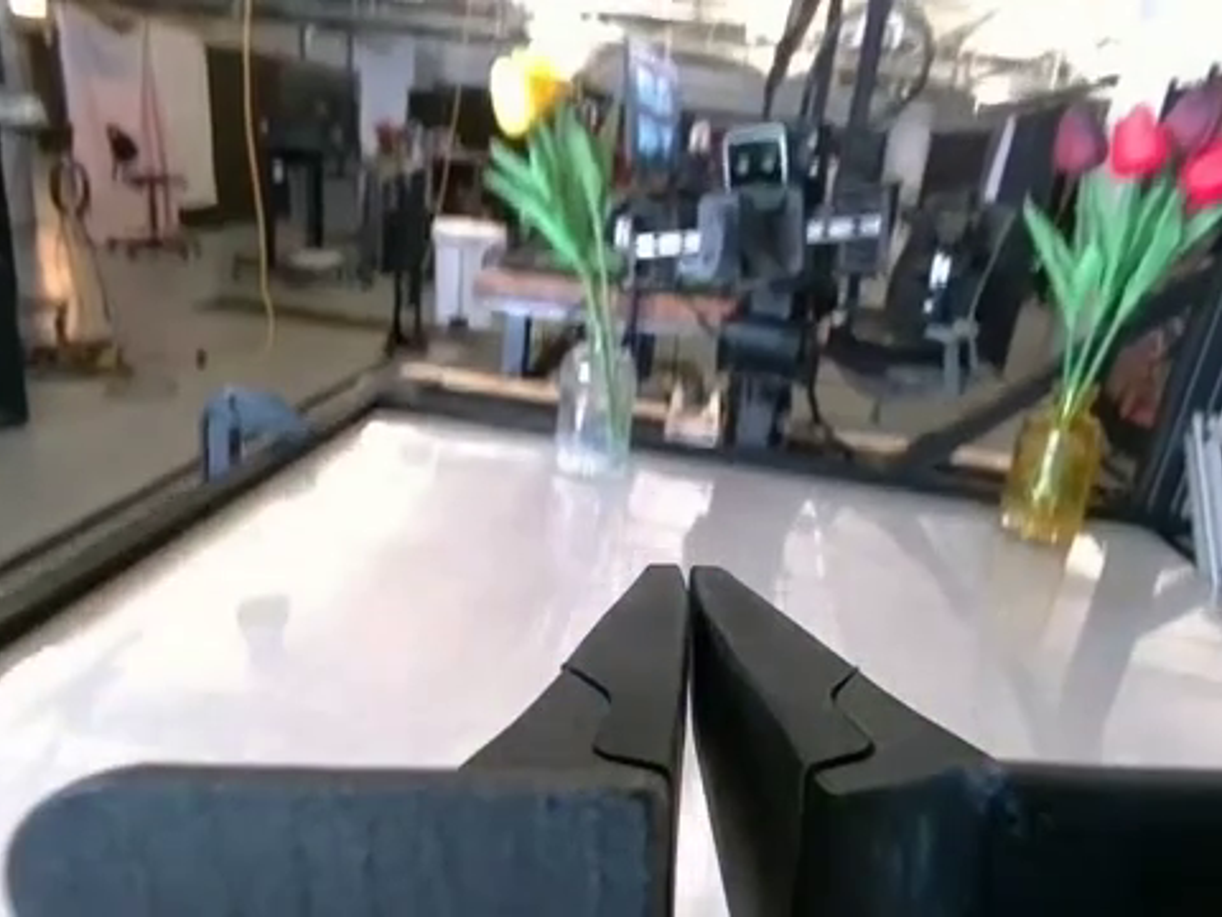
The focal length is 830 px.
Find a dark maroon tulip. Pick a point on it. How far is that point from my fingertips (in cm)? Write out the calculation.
Where the fingertips would meet: pixel (693, 610), depth ~ 11.0 cm
Dark maroon tulip: pixel (1078, 143), depth ~ 57.5 cm
Ahead = object depth - fingertip depth = 57.5 - 11.0 = 46.5 cm
Right of the fingertips ~ 31.4 cm
Down from the fingertips ~ -24.5 cm
Straight-line distance = sqrt(ahead**2 + right**2 + down**2) = sqrt(46.5**2 + 31.4**2 + (-24.5)**2) = 61.2 cm
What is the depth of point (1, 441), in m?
2.888
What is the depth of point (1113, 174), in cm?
55.2
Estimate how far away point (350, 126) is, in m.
4.909
